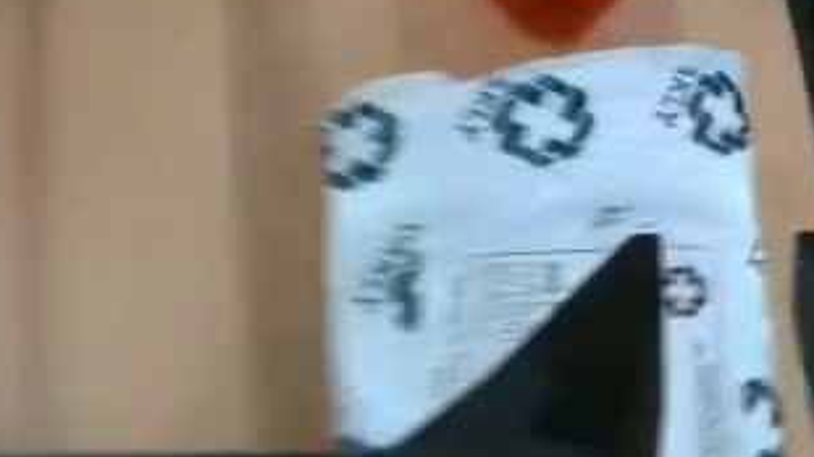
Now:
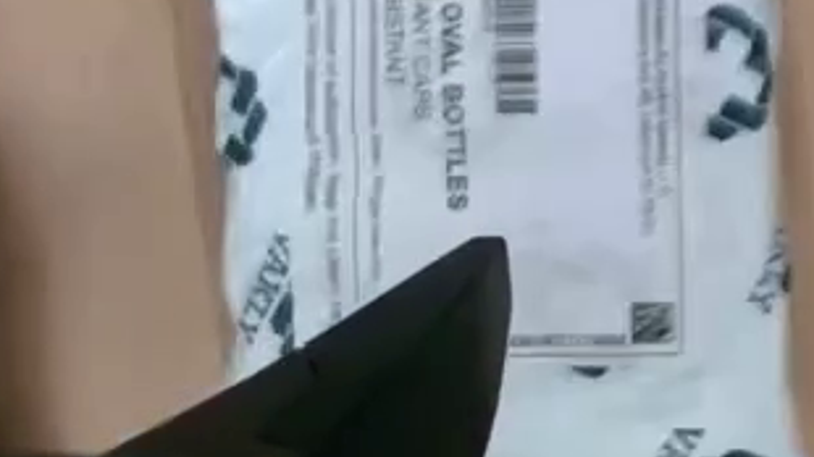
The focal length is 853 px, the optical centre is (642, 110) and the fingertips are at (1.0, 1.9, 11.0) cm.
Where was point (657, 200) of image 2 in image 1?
out of view
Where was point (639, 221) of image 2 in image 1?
out of view
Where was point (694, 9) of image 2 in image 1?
[734, 383]
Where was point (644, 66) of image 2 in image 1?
[700, 430]
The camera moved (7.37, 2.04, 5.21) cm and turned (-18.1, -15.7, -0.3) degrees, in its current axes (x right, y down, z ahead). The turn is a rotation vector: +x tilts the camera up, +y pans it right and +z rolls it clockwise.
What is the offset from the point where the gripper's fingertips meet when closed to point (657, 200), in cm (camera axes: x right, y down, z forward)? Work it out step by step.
In image 1: out of view, so can't triangulate
Depth by eye ≈ 16.7 cm
Right of the camera = (x - centre x) * depth / focal length = (657 - 642) * 16.7 / 853 = 0.3 cm
Down from the camera = (y - centre y) * depth / focal length = (200 - 110) * 16.7 / 853 = 1.8 cm
Offset = (right, down, depth) - fingertips = (0.3, 1.8, 16.7) - (1.0, 1.9, 11.0) = (-0.7, -0.1, 5.7) cm
Between the fingers? no
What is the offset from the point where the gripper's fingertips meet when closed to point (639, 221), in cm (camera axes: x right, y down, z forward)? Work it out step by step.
In image 1: out of view, so can't triangulate
Depth by eye ≈ 16.7 cm
Right of the camera = (x - centre x) * depth / focal length = (639 - 642) * 16.7 / 853 = -0.1 cm
Down from the camera = (y - centre y) * depth / focal length = (221 - 110) * 16.7 / 853 = 2.2 cm
Offset = (right, down, depth) - fingertips = (-0.1, 2.2, 16.7) - (1.0, 1.9, 11.0) = (-1.1, 0.3, 5.7) cm
Between the fingers? no
